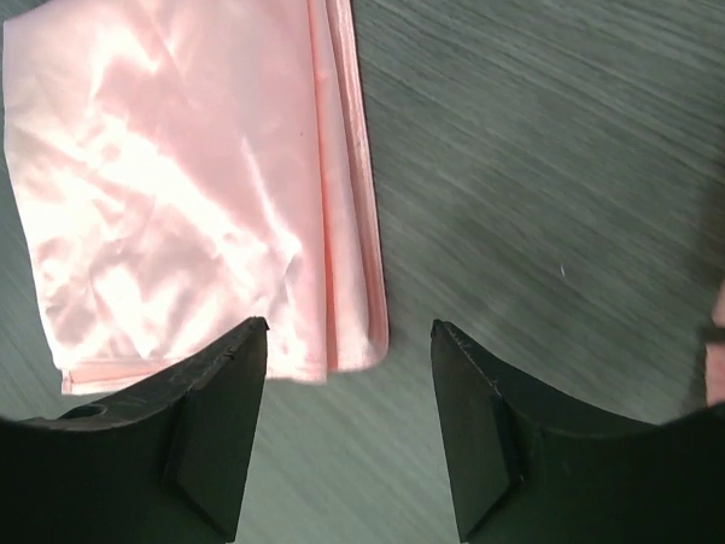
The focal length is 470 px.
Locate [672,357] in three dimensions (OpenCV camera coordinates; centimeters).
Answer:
(10.9, 3.0, 16.6)

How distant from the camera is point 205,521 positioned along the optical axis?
0.289 feet

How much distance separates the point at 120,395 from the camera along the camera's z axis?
0.281 feet

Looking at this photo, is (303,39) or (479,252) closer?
(479,252)

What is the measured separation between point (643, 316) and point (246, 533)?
22.7cm

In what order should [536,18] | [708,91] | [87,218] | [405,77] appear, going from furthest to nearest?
[87,218] > [405,77] > [536,18] > [708,91]

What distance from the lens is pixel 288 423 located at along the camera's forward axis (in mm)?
241

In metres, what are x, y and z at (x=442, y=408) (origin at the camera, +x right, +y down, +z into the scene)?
(0.021, 0.036, 0.126)

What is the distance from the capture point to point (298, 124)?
22.0 cm

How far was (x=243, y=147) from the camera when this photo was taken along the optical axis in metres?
0.24

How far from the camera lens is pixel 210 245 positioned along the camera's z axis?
259mm

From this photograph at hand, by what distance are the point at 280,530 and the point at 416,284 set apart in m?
0.15

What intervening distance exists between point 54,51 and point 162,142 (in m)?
0.10

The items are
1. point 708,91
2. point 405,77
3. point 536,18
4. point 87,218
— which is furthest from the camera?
point 87,218

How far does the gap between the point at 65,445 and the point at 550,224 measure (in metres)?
0.17

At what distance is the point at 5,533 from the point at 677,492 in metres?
0.06

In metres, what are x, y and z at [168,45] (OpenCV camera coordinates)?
(-0.110, -0.128, 0.264)

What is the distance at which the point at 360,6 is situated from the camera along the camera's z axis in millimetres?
213

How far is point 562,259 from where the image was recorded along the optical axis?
0.593 ft

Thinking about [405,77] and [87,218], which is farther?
[87,218]

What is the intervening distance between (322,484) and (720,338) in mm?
180

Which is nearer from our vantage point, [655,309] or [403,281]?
[655,309]

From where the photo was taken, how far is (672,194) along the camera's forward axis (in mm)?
164
